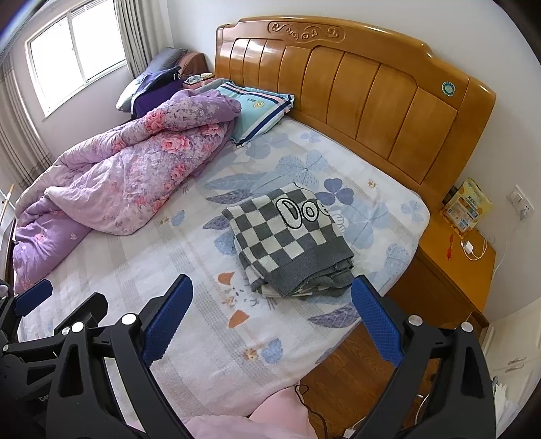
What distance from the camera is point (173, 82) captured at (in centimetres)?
155.7

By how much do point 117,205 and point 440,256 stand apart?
4.204 ft

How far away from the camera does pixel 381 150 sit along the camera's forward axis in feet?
2.50

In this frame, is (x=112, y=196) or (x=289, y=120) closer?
(x=112, y=196)

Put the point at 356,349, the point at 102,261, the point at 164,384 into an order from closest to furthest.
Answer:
1. the point at 164,384
2. the point at 102,261
3. the point at 356,349

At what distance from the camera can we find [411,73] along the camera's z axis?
1.614 ft

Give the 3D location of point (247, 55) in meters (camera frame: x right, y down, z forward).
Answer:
(-0.150, -1.067, 1.035)

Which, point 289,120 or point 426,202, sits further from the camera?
point 289,120

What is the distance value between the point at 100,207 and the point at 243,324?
721 mm

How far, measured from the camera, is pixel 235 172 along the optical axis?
0.85 metres

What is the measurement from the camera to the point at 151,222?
716 mm

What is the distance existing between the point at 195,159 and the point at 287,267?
557 mm

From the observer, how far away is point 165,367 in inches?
16.85

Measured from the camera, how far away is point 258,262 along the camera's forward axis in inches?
22.20

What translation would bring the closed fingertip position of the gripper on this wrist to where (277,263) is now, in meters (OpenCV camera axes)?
(0.018, 0.077, 0.435)

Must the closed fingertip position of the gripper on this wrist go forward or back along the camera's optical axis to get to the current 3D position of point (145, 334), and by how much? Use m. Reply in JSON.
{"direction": "back", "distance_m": 0.059}

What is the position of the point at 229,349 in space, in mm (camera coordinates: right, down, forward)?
(-109, 337, 475)

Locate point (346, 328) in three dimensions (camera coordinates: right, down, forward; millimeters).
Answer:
(210, 292, 499)

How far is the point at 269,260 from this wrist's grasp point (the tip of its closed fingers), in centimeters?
44.6

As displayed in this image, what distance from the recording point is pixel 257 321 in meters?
0.52

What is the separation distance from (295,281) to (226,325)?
0.737ft

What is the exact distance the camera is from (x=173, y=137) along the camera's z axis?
0.76m

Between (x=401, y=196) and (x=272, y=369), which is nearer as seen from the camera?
(x=272, y=369)

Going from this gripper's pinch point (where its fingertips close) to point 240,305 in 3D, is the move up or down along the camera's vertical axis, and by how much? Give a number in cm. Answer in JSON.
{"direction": "down", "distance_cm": 19.4}

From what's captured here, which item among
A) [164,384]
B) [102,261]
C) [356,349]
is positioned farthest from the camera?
[356,349]

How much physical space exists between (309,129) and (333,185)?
39.2 cm

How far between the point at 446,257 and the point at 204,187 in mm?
1016
